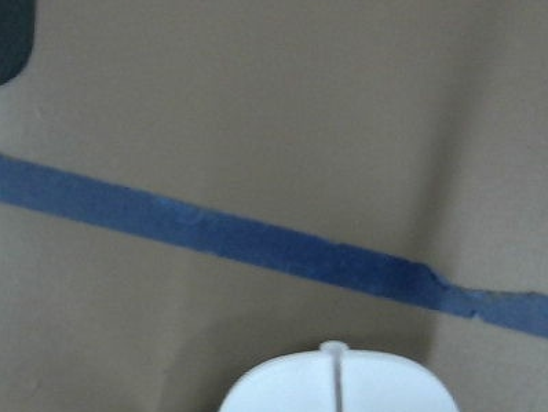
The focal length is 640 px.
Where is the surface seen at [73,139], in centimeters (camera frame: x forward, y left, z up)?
(13.2, 4.1, 1.3)

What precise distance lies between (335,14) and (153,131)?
43 mm

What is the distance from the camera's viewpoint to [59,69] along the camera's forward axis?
0.129 metres

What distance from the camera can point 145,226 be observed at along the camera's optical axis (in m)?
0.137

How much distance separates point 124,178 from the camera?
0.134 meters

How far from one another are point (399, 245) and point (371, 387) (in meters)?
0.031

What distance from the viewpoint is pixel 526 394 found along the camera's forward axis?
148 millimetres

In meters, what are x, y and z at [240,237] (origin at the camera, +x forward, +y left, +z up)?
(0.138, 0.007, -0.007)

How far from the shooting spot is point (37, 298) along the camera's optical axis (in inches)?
5.50

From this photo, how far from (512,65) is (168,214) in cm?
7.6

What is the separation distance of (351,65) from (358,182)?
0.024 m

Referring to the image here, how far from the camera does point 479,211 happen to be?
13.8cm

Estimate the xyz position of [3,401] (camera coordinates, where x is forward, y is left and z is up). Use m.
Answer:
(0.145, 0.063, -0.045)

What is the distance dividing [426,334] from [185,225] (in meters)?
0.060

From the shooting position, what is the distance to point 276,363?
13.5 cm

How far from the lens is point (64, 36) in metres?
0.127

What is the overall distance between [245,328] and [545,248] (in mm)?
68

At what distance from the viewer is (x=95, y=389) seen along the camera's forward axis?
0.145 metres
